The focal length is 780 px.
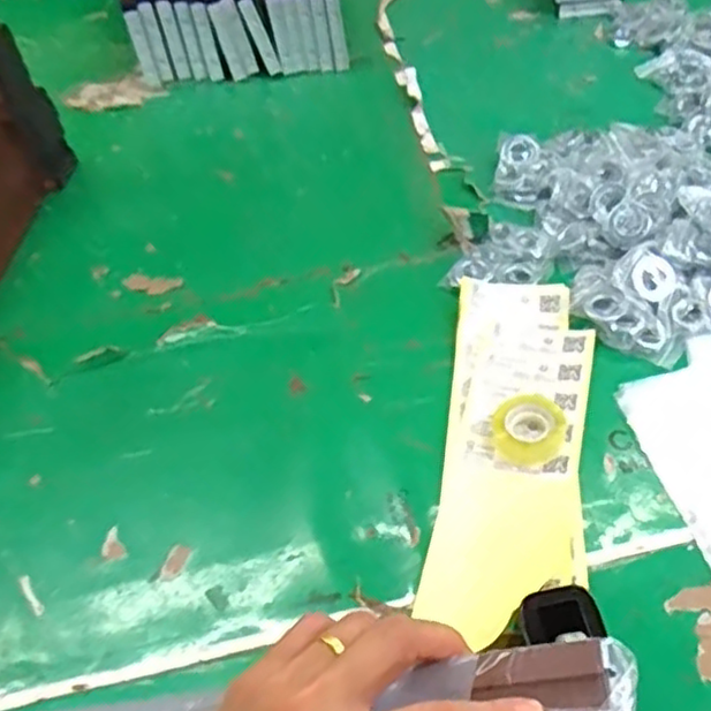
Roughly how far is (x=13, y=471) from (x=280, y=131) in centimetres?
46.1

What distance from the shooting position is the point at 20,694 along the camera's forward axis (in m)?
0.469

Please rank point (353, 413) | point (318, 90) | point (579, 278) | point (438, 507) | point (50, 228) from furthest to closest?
point (318, 90) → point (50, 228) → point (579, 278) → point (353, 413) → point (438, 507)

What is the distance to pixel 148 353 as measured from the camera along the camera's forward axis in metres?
0.657

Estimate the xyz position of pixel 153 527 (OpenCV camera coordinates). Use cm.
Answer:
(-13.6, 11.9, 54.4)

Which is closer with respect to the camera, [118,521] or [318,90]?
[118,521]

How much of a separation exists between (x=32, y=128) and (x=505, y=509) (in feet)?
1.898

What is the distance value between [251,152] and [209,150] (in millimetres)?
41

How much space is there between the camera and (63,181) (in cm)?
84.7

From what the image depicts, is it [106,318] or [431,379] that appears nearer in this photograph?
[431,379]

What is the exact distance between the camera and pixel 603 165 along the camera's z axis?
70.6 centimetres

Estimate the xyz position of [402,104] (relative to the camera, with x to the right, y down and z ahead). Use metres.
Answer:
(0.055, -0.257, 0.876)

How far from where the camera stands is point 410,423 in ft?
1.889

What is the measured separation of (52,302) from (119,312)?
0.062m

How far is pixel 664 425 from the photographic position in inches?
21.49

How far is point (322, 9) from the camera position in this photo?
0.905m

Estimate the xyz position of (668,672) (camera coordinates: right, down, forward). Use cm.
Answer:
(18.6, 18.7, 42.2)

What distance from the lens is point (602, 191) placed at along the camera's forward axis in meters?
0.684

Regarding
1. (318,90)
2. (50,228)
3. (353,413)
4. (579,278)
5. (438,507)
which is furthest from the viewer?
(318,90)

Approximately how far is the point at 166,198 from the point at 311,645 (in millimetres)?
560

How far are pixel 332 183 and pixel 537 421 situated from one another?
35.6 centimetres

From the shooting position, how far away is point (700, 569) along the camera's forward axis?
0.461 metres

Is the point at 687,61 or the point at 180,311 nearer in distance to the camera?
the point at 180,311
